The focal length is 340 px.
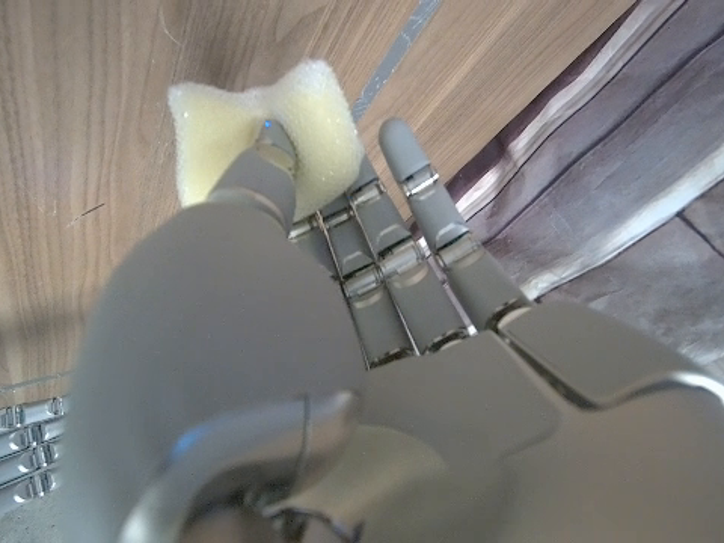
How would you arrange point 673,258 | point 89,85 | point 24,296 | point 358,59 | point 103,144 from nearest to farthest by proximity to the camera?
point 89,85
point 103,144
point 358,59
point 24,296
point 673,258

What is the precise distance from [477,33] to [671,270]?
34.6cm

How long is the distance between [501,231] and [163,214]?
1.525 feet

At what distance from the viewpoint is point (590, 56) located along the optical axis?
42.7cm

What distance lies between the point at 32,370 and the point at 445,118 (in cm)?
62.3

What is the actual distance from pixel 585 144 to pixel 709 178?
132 mm

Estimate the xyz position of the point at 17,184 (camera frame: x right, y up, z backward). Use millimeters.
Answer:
(-237, 55, -238)

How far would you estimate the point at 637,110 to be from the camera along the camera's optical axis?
41.0 cm

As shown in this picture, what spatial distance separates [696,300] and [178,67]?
21.33 inches

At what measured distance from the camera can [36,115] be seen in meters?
0.209

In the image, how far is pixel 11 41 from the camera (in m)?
0.175

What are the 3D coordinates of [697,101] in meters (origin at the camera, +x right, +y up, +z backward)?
(0.376, 0.175, -0.372)

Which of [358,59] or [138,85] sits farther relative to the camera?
[358,59]

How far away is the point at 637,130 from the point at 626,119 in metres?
0.018

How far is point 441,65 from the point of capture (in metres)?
0.326

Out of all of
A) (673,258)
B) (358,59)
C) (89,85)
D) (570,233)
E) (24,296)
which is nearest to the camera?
(89,85)

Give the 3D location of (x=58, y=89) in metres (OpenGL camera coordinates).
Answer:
(-0.176, 0.097, -0.202)

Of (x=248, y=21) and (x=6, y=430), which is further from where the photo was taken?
(x=6, y=430)

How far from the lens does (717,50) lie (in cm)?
35.3

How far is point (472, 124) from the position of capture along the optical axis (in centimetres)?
44.0

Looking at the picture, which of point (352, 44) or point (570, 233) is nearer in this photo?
point (352, 44)

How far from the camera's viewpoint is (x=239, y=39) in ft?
0.732

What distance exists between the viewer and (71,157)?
24.0 centimetres
